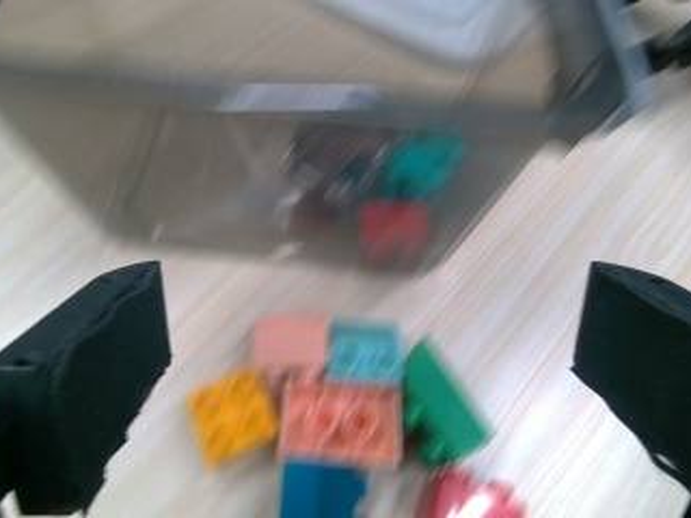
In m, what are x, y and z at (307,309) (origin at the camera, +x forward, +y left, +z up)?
(0.240, 0.020, -0.026)

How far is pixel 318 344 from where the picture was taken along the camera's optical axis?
19.8 cm

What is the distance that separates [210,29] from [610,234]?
30.5 centimetres

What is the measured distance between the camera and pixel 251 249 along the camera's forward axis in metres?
0.241

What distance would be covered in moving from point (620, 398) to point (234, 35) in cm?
34.4

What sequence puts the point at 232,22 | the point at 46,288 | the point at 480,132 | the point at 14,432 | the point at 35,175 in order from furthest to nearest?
the point at 232,22
the point at 35,175
the point at 46,288
the point at 480,132
the point at 14,432

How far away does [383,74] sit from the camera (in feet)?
1.086

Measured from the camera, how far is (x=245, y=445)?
0.188m

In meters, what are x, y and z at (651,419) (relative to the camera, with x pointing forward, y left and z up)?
(0.076, -0.049, -0.026)

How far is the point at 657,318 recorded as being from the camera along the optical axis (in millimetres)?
75

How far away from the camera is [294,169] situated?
0.572 ft

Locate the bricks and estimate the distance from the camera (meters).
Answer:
(340, 406), 0.200 meters

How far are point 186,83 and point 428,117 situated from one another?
2.73 inches

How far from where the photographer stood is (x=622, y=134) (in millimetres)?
320

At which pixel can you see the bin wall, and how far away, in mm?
(199, 162), 176 mm

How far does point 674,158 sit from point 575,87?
20.8 cm

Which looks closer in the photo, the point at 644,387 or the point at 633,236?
the point at 644,387

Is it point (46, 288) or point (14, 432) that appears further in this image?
point (46, 288)

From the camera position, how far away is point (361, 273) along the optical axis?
253 millimetres
